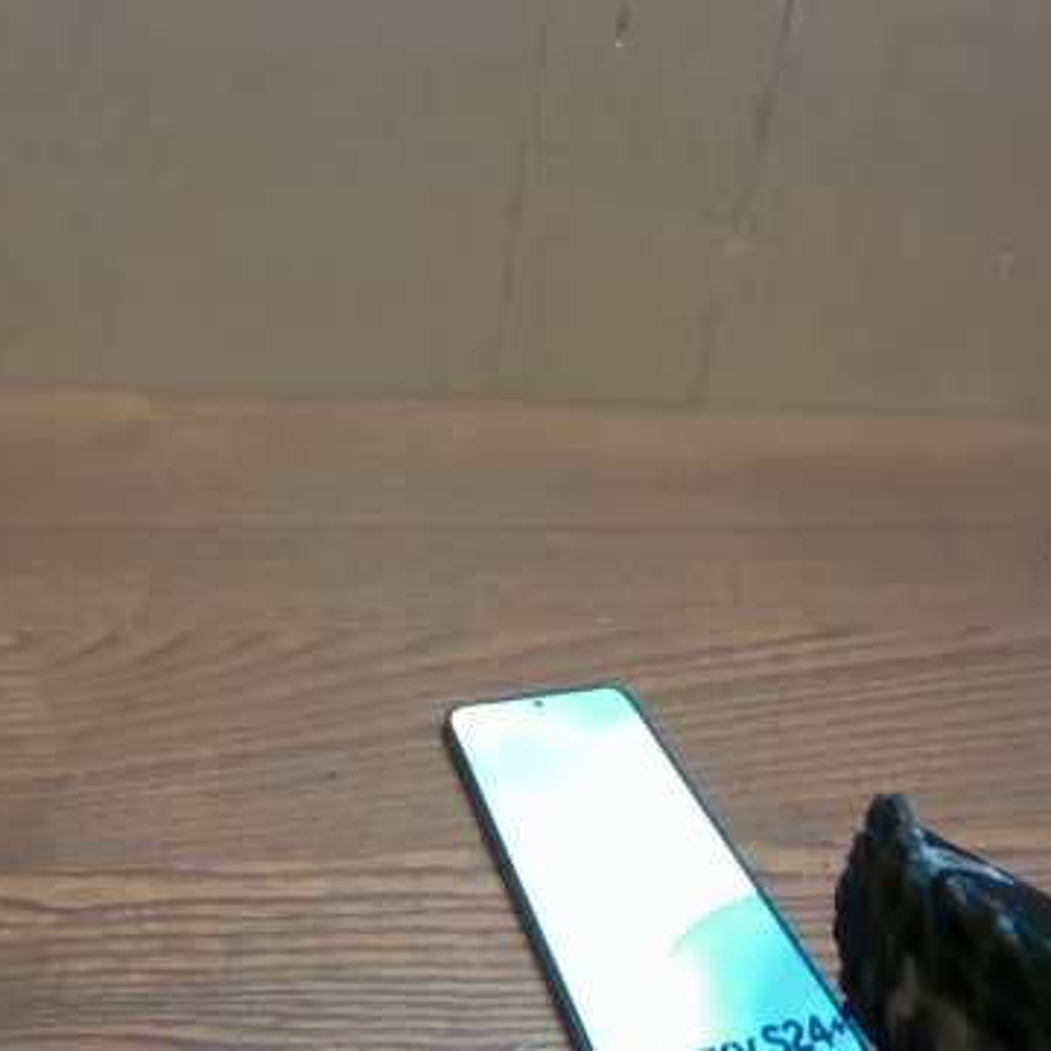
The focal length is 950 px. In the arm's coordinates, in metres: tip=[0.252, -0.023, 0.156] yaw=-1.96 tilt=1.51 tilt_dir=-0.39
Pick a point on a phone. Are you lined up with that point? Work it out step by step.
Phone: at (681, 973)
Going straight down, the gripper lands: below the image
Error right in the image: about 0.093 m
Error up in the image: about 0.103 m
Image right, in the arm's axes = (cos(yaw), sin(yaw)) = (cos(-1.96), sin(-1.96)) = (-0.379, -0.925)
Image up, in the arm's axes = (-sin(yaw), cos(yaw)) = (0.925, -0.379)
Move = error right * image right + error up * image up = 0.093 * (-0.379, -0.925) + 0.103 * (0.925, -0.379) = (0.060, -0.125) m
New position = tip + move = (0.252, -0.023) + (0.060, -0.125) = (0.312, -0.148) m
Distance to move = sqrt(0.060^2 + (-0.125)^2) = 0.139 m
Lined up (within 0.02 m)? 0.139 >= 0.02, so no
